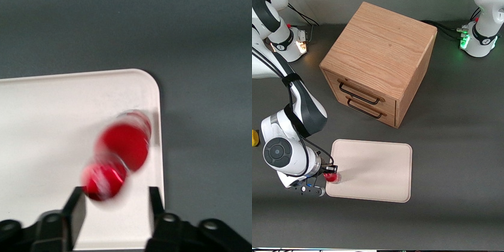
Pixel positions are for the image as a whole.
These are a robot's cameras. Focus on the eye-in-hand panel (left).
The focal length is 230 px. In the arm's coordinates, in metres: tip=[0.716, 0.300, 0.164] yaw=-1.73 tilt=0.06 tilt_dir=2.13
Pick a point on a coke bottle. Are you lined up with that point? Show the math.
Coke bottle: pixel (116, 155)
Spot straight below the gripper: (113, 197)
Error right in the image ≈ 0.000 m
Error up in the image ≈ 0.020 m
Image right, in the arm's axes = (cos(yaw), sin(yaw)) = (cos(-1.73), sin(-1.73)) = (-0.159, -0.987)
Image up, in the arm's axes = (-sin(yaw), cos(yaw)) = (0.987, -0.159)
Move = error right · image right + error up · image up = 0.000 · (-0.159, -0.987) + 0.020 · (0.987, -0.159) = (0.020, -0.003) m
Goal = tip + move = (0.716, 0.300) + (0.020, -0.003) = (0.736, 0.297) m
Distance to move = √(0.020² + (-0.003)²) = 0.02022 m
Lined up (within 0.02 m)? 0.02022 ≥ 0.02, so no
